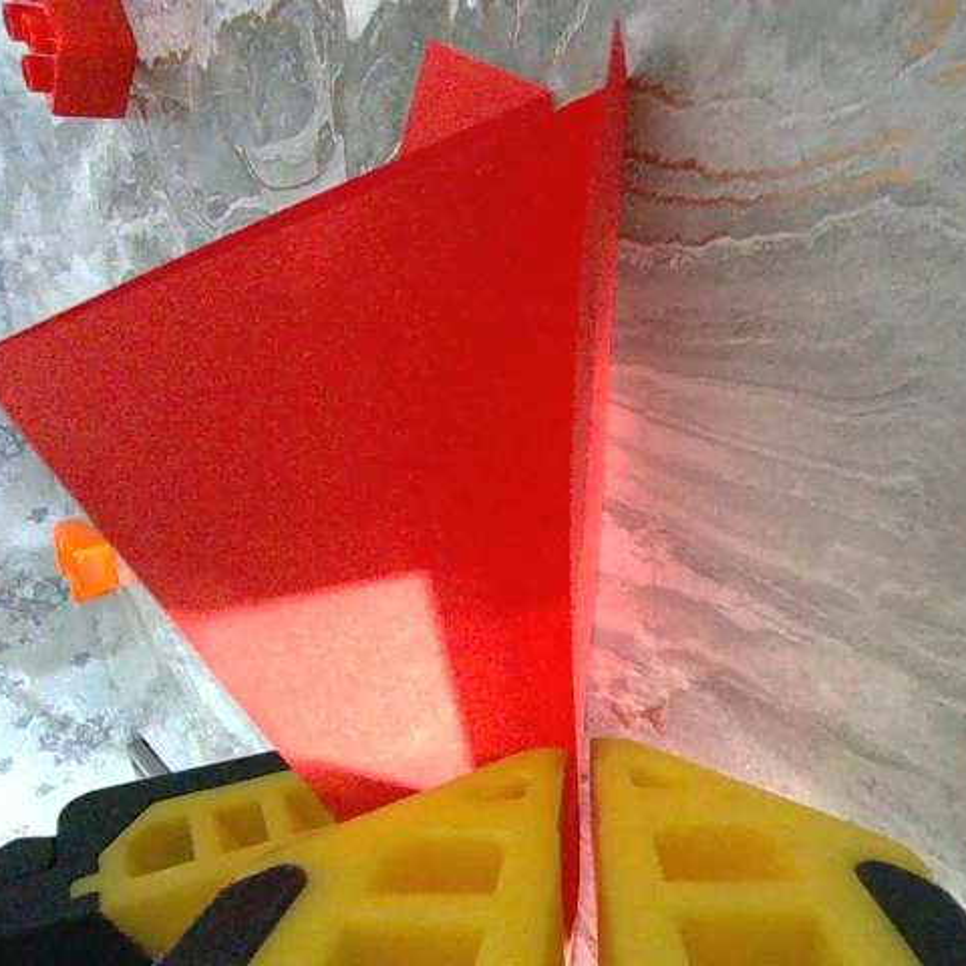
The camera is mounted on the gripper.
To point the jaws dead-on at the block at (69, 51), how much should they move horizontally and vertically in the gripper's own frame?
13.4cm left, then 8.8cm up
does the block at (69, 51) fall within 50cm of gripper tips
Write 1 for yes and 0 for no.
1
